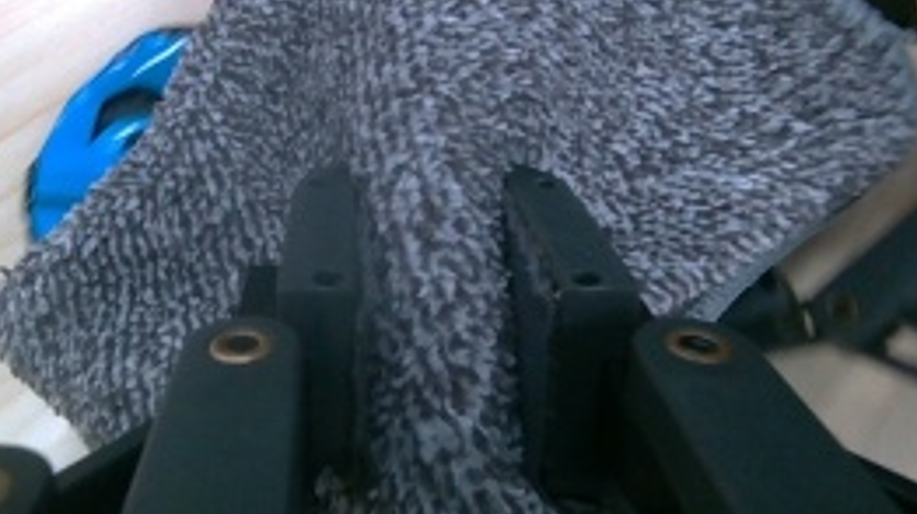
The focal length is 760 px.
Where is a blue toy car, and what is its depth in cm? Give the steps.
Location: (99, 117)
Edge pixels: (28, 202), (182, 30)
Apparent size = sqrt((182 - 28)^2 + (202 - 30)^2) = 231 px
Actual size ≈ 4.8 cm
Depth = focal length * actual size / apparent size = 760 * 4.8 / 231 = 15.8 cm
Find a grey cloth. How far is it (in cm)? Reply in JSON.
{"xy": [523, 36], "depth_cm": 11.1}
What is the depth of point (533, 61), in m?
0.109
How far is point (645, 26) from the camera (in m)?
0.115
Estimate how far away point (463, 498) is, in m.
0.075
